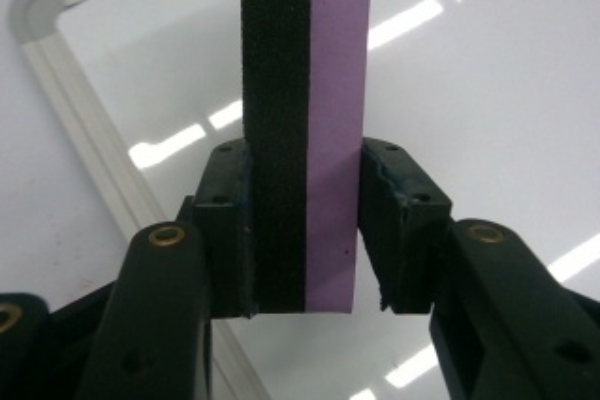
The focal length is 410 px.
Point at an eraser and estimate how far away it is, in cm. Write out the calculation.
Location: (303, 134)
Edge pixels: (249, 143), (360, 143)
Apparent size = 360 − 249 = 111 px
Real size ≈ 2.8 cm
Depth = focal length × real size / apparent size = 410 × 2.8 / 111 = 10.3 cm
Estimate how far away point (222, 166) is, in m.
0.095
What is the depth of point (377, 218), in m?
0.096
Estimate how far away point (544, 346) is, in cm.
5.3
